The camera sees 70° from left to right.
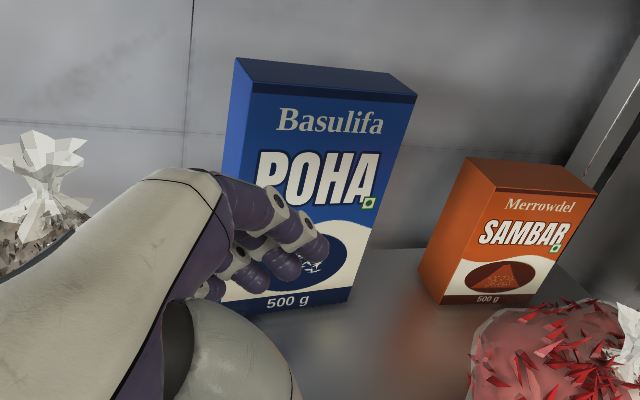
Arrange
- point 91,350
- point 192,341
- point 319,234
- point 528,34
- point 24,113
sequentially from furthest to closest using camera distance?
point 528,34, point 24,113, point 319,234, point 192,341, point 91,350

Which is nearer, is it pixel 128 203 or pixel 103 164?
pixel 128 203

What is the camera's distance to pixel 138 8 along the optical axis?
0.375m

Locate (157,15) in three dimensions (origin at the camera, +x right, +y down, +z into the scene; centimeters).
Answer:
(-13.5, -15.3, 38.2)

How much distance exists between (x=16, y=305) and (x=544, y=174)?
0.510 m

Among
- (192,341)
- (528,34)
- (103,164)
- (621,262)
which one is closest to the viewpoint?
(192,341)

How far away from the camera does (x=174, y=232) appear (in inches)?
4.24

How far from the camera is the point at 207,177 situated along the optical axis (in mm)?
136

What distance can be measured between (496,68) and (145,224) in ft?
1.644

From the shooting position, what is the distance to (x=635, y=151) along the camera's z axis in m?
0.627

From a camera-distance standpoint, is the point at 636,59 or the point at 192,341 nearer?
the point at 192,341

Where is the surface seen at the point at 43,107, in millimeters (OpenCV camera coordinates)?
(-237, -79, 395)

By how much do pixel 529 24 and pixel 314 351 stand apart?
0.410 metres

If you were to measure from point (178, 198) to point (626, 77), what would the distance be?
59.5 centimetres

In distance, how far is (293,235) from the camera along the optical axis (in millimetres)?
195

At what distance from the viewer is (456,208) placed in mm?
497

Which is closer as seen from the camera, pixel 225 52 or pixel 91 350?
pixel 91 350

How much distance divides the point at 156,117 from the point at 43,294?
1.245 ft

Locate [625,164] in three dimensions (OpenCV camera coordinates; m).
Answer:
(0.424, -0.049, 0.640)

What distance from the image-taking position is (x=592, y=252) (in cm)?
68.4

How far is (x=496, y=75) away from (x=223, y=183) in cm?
46.1

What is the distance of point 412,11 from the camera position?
0.449 metres

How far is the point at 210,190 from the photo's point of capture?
0.132 metres
